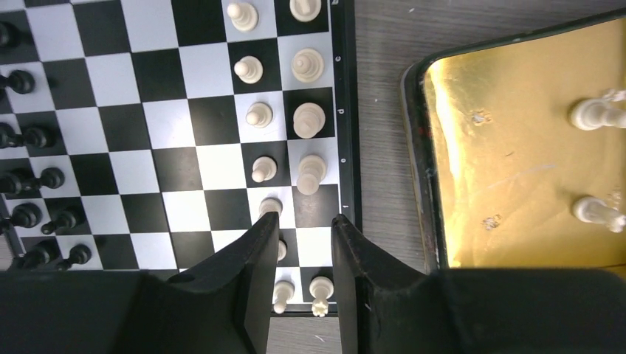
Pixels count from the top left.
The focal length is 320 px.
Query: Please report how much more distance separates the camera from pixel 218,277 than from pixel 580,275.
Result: approx. 4.0 cm
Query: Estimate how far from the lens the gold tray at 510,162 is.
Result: approx. 21.3 cm
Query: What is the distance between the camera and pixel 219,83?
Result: approx. 20.3 cm
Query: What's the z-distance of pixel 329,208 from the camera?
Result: approx. 22.1 cm
